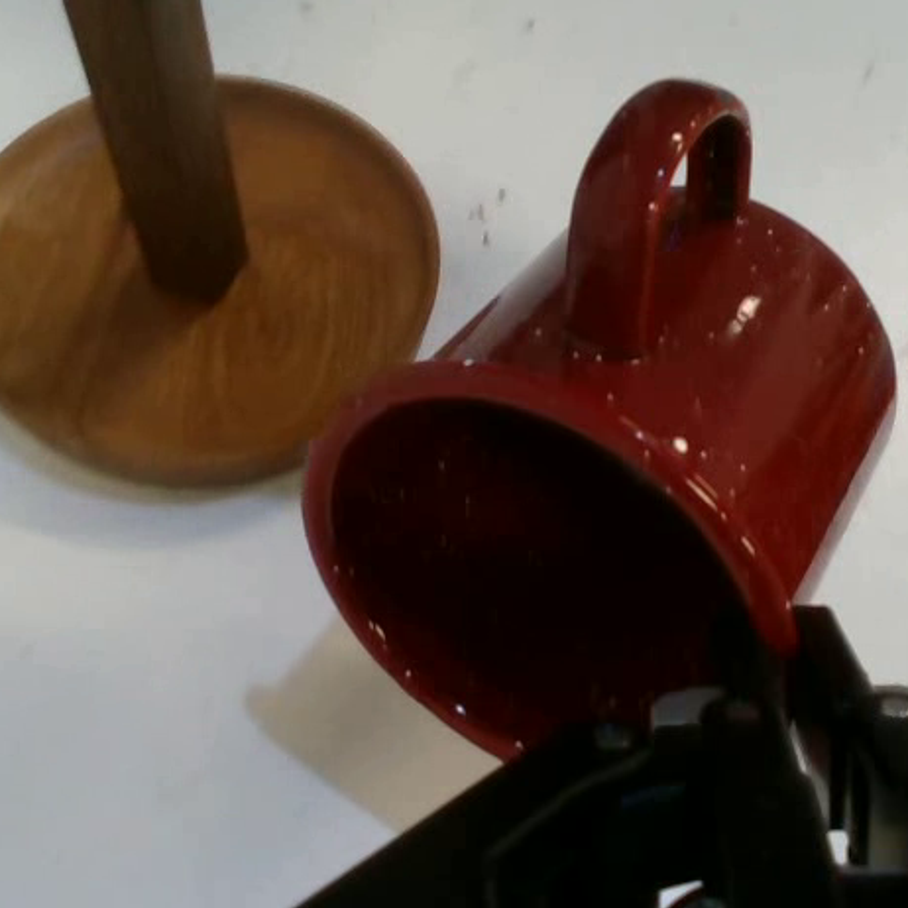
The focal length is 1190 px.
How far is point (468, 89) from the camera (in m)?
0.434
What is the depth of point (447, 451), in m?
0.229
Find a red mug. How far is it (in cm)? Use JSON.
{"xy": [596, 511], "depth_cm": 24.6}
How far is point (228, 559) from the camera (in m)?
0.342
